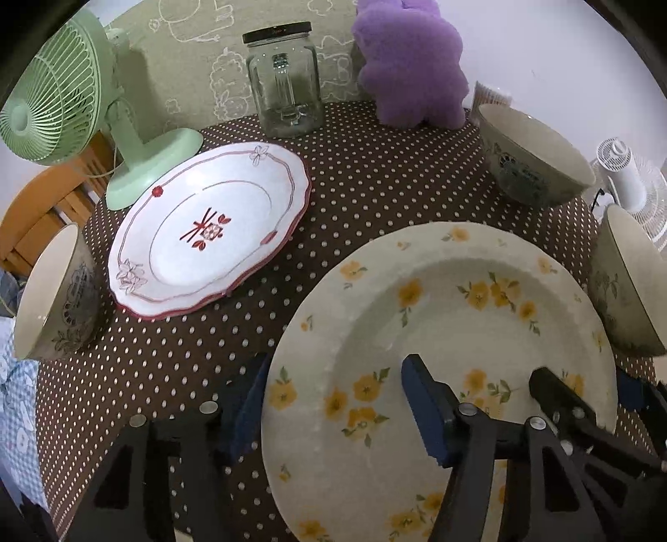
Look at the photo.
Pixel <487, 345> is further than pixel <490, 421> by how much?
6.0 cm
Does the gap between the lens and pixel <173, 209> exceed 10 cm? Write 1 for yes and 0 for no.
1
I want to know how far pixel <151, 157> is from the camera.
24.6 cm
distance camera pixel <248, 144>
19.7 cm
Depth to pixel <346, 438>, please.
9.8 cm
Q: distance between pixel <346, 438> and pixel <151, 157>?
38.3 cm
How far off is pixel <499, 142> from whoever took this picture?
14.1 cm
